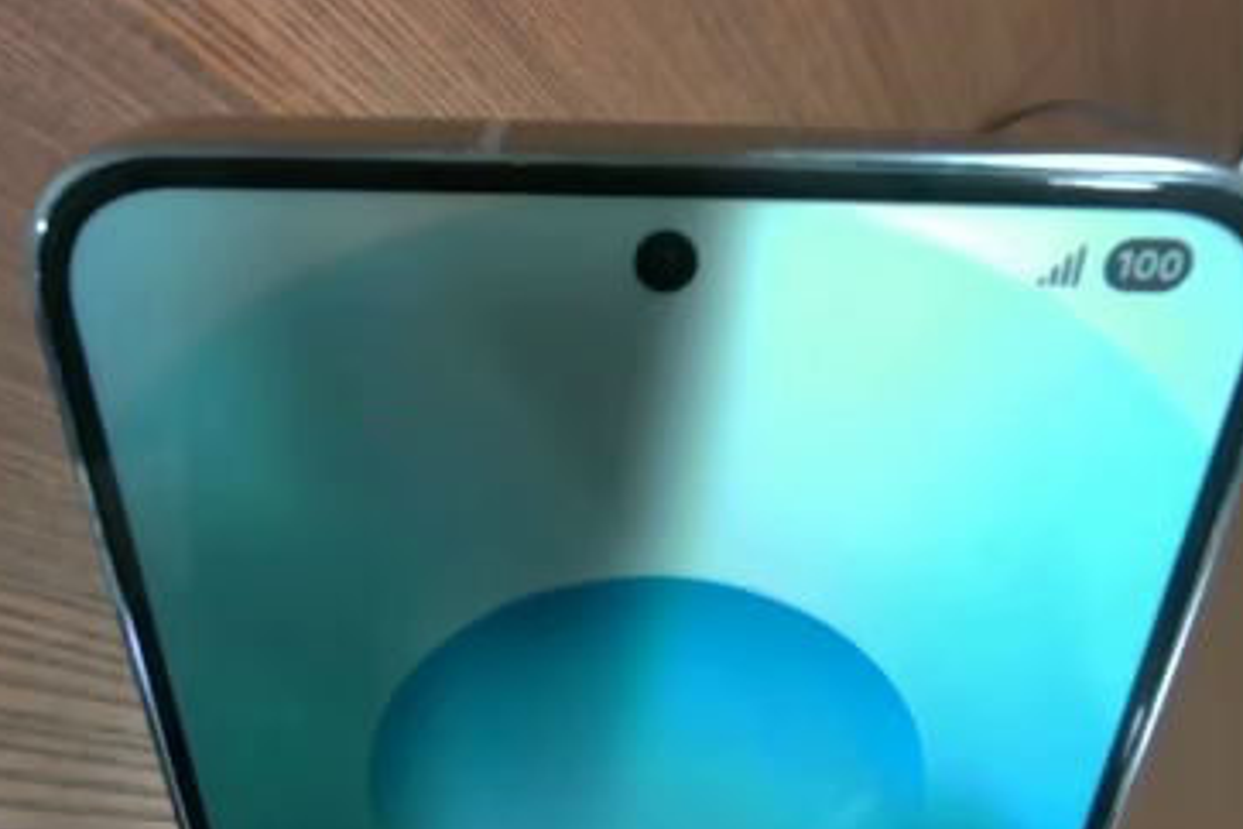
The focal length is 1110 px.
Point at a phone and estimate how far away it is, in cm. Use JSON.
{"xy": [662, 460], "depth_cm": 6.8}
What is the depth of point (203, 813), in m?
0.081
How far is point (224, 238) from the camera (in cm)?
6.1
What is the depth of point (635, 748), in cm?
7.9
